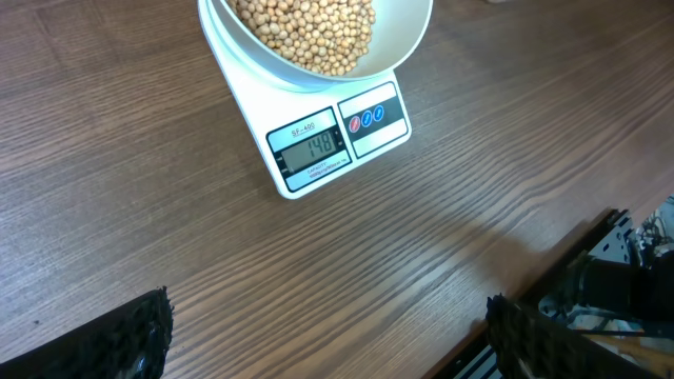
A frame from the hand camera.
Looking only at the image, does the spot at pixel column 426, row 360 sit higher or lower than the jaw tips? In the image, the spot at pixel column 426, row 360 appears lower than the jaw tips.
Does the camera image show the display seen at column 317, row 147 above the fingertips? Yes.
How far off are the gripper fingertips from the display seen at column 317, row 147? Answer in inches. Around 8.6 in, I'd say.
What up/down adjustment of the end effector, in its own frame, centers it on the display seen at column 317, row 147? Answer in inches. The gripper should go 1.1 in down.
